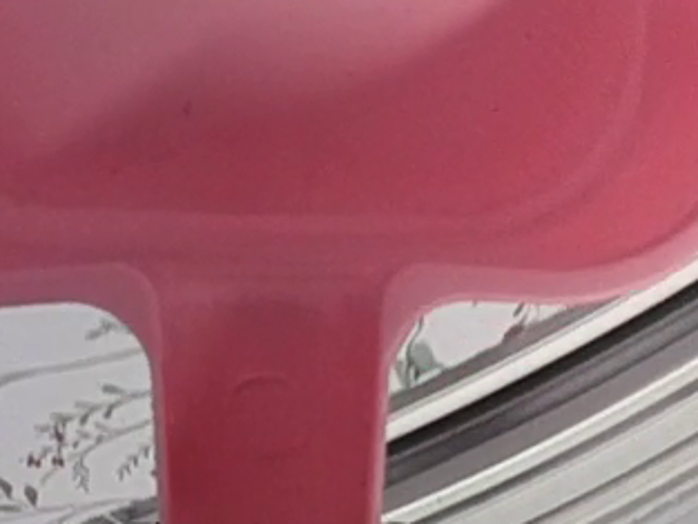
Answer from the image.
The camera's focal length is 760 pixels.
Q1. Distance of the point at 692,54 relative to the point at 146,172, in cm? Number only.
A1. 8.5

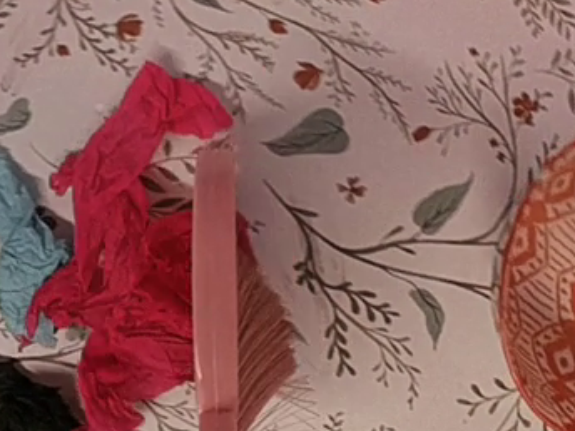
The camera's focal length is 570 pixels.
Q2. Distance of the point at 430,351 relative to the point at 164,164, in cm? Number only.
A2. 13.6

